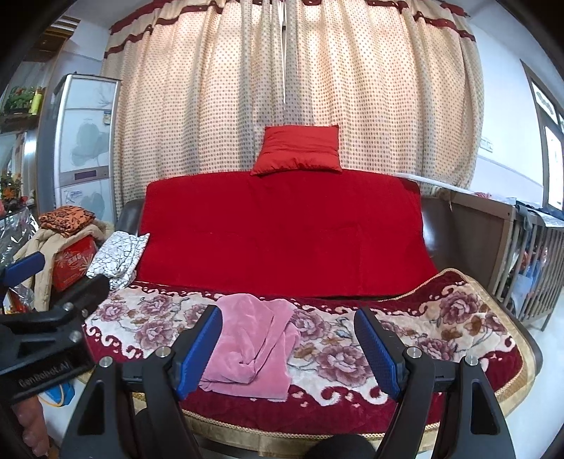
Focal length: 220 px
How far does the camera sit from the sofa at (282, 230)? 85.6cm
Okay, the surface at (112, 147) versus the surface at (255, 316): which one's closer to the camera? The surface at (255, 316)
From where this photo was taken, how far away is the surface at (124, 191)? 117.7cm
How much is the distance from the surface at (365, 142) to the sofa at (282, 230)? 69.7cm
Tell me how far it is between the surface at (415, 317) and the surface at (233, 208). 82.9cm
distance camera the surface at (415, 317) 60.1cm
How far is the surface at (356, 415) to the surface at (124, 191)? 170.5cm
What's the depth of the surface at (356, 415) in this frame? 30.9cm
